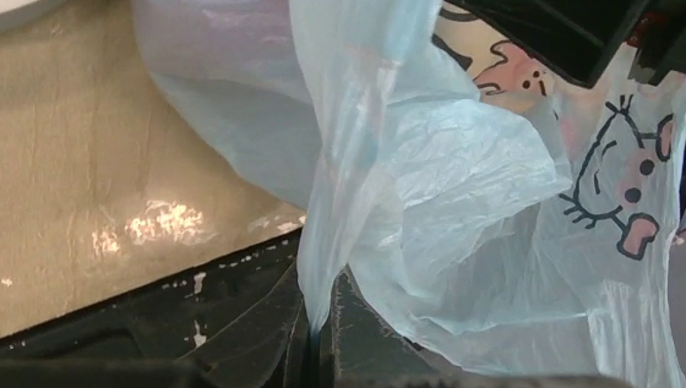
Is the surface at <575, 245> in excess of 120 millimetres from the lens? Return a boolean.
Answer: True
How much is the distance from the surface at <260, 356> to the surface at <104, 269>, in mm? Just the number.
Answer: 204
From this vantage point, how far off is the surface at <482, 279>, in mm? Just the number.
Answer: 205
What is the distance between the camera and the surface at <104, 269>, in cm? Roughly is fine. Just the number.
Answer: 25
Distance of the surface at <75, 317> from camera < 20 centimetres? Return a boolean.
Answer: False
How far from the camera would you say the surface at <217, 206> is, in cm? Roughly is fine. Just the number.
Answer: 28
